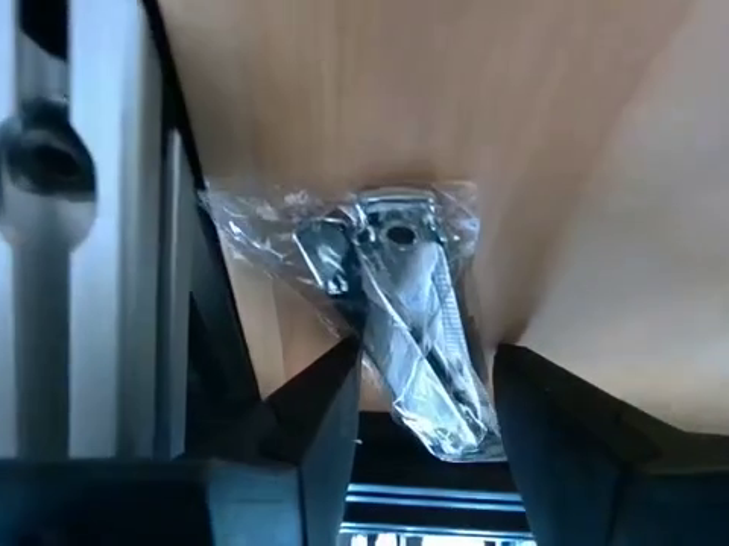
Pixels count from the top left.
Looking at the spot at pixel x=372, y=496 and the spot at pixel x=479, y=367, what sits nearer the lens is the spot at pixel x=479, y=367.
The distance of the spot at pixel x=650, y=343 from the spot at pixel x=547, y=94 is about 2.5 in.
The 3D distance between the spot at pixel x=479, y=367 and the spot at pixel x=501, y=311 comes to 0.7 in.
